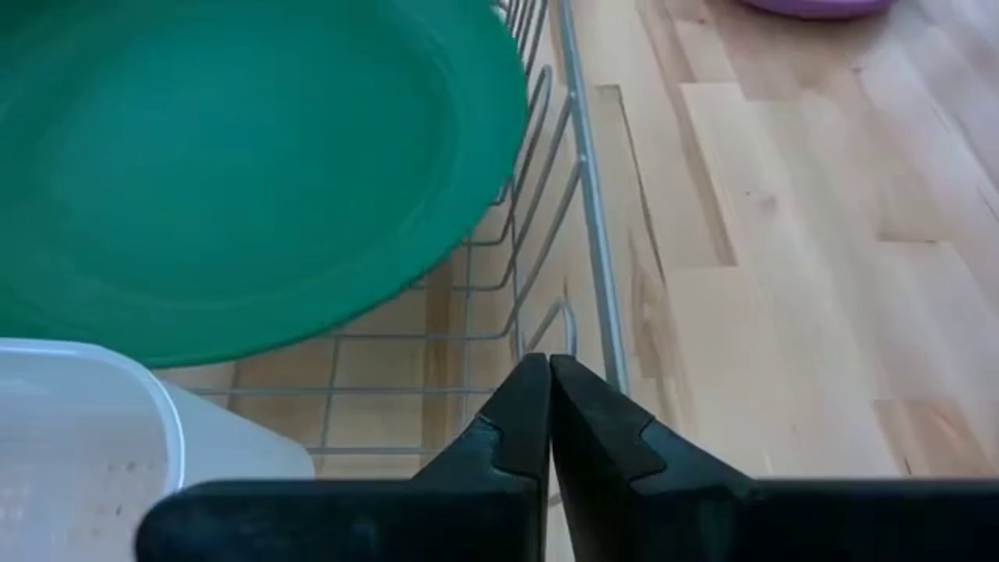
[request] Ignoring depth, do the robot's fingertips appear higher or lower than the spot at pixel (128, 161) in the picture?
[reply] lower
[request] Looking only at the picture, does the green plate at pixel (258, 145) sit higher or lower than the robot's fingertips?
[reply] higher
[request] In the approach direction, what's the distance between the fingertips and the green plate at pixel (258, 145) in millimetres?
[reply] approx. 137 millimetres
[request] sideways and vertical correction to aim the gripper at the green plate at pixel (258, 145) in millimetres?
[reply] left: 121 millimetres / up: 37 millimetres
